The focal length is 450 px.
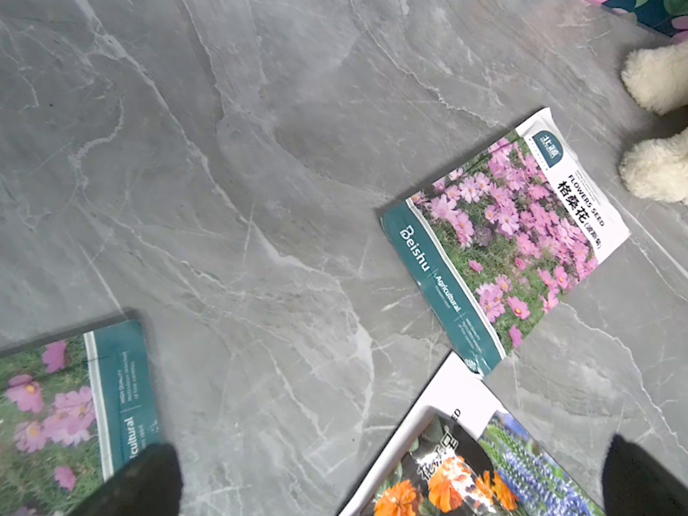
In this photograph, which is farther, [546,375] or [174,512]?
[546,375]

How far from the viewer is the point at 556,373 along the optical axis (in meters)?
0.291

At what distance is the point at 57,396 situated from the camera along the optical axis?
0.227m

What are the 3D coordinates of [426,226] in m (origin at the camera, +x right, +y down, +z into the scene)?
(0.053, -0.019, 0.282)

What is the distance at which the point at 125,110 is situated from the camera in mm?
260

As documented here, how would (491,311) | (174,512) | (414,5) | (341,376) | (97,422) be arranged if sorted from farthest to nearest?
(414,5), (491,311), (341,376), (97,422), (174,512)

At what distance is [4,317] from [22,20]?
0.495ft

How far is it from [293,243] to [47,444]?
0.452ft

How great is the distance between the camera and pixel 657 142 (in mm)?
319

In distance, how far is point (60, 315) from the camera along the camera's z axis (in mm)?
236

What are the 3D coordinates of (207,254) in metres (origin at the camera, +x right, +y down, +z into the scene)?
(-0.072, -0.003, 0.256)

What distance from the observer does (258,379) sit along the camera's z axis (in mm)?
249

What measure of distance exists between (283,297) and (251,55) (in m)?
0.146

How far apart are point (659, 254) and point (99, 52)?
1.355 feet

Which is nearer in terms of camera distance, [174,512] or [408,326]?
[174,512]

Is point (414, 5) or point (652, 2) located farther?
point (652, 2)

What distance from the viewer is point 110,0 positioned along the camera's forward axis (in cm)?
27.1

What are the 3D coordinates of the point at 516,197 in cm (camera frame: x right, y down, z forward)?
(12.4, -4.1, 30.4)

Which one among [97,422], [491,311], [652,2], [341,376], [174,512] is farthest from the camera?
[652,2]

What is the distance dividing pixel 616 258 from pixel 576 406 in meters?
0.112

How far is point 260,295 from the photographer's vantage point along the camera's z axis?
257 mm

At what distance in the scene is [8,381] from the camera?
22.4 centimetres

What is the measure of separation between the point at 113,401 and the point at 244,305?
2.72 inches
